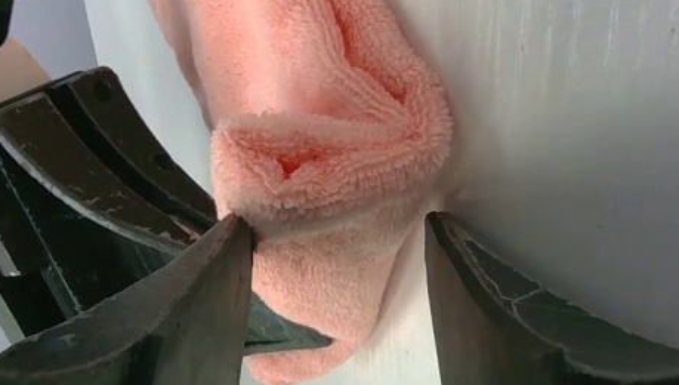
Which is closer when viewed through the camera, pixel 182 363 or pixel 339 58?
pixel 182 363

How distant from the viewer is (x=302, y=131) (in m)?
0.139

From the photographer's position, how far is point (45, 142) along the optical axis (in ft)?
0.651

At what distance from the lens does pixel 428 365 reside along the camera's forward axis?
179mm

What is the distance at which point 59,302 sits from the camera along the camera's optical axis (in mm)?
211

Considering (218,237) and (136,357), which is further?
(218,237)

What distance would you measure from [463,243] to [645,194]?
0.110 feet

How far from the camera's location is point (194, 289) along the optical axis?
0.097 metres

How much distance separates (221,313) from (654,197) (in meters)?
0.072

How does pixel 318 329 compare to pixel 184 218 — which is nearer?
pixel 318 329

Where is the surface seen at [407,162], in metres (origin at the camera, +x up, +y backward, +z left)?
(0.007, -0.134, -0.014)

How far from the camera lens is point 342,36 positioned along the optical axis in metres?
0.147

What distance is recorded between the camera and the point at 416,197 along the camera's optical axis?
0.143m

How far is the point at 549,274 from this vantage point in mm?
123

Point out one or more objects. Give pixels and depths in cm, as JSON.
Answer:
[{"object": "salmon-pink terry towel", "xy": [312, 91], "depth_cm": 15.0}]

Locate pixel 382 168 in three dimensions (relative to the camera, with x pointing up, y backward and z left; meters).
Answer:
(0.005, -0.134, -0.009)

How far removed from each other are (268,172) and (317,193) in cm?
1.2

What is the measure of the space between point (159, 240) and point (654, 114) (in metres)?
0.150
